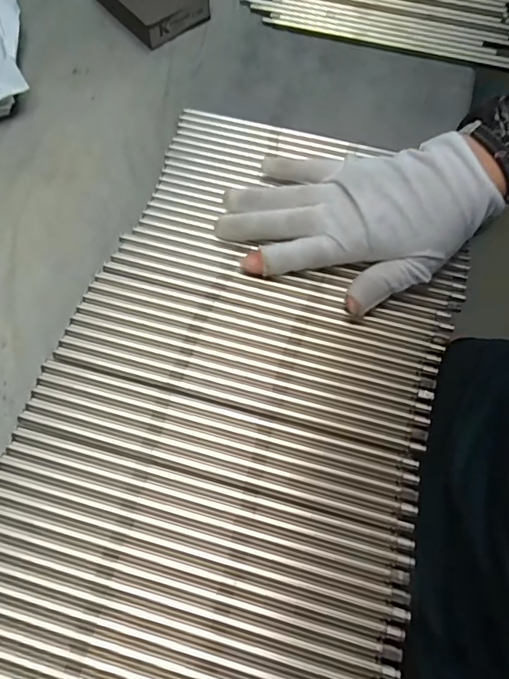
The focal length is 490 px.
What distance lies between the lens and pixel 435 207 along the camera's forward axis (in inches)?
11.38

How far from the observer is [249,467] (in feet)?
1.083

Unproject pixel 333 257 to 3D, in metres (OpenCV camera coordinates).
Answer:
(0.051, -0.055, 0.311)

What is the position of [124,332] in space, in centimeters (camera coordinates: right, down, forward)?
(-8.2, -0.7, 30.9)

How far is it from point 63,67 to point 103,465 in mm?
339

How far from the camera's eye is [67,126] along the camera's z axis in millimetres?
372

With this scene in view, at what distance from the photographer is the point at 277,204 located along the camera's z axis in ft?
1.043

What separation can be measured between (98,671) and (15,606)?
0.051 m

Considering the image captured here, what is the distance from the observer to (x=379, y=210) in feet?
0.976

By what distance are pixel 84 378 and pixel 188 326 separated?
0.230 ft

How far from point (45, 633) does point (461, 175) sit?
33.0 cm

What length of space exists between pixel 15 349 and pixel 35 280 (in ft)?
0.157

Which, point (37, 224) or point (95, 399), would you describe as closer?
point (95, 399)

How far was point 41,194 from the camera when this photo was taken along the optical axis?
0.346 metres

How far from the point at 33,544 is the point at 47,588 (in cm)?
2.2

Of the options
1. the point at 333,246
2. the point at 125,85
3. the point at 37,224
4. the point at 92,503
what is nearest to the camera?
the point at 92,503

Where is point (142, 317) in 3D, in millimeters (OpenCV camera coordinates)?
(-72, -16, 313)

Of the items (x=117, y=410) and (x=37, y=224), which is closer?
(x=117, y=410)

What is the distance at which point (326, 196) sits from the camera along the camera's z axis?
0.313 meters

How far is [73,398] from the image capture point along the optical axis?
296mm

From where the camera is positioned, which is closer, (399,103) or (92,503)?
(92,503)

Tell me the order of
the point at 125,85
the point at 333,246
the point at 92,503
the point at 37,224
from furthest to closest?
the point at 125,85
the point at 37,224
the point at 333,246
the point at 92,503

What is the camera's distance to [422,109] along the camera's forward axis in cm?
39.1
